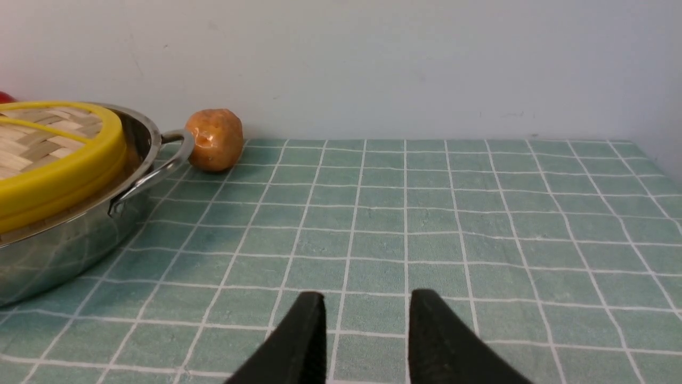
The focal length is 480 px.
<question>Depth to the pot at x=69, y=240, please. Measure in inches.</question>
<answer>It's roughly 13.7in from the lens.</answer>
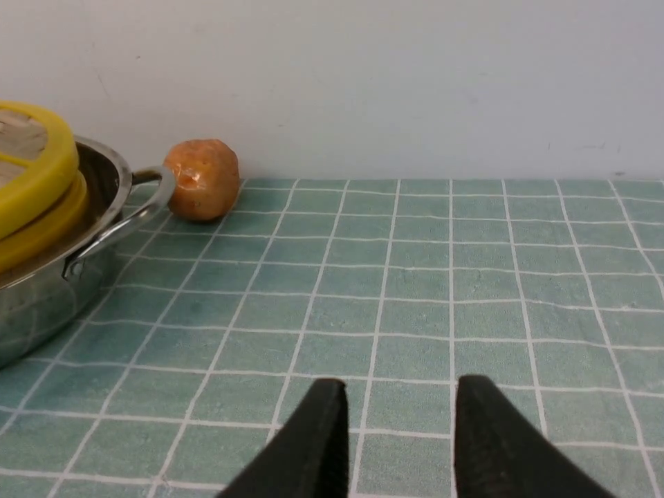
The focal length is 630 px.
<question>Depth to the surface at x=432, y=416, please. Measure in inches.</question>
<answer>It's roughly 13.0in from the lens.</answer>
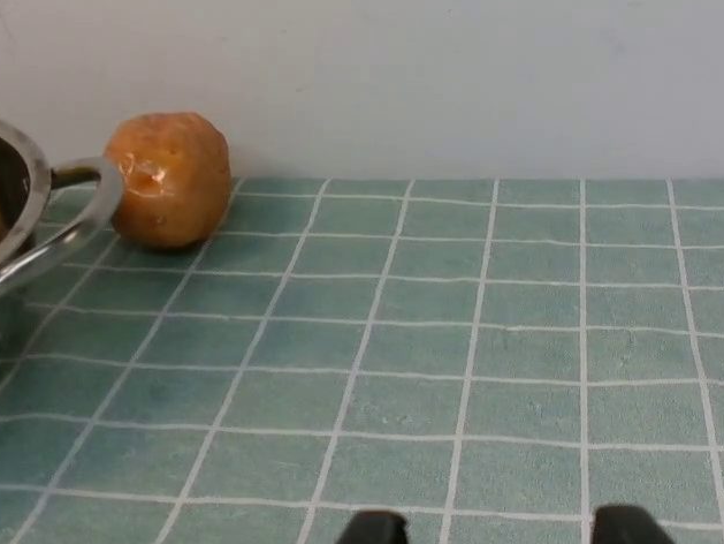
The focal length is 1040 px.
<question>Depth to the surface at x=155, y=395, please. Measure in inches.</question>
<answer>It's roughly 17.0in from the lens.</answer>
